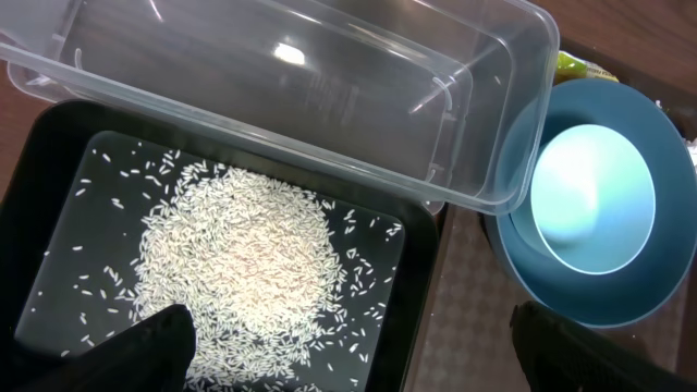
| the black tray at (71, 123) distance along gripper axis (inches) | 6.3 |
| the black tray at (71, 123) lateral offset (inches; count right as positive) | -7.4 |
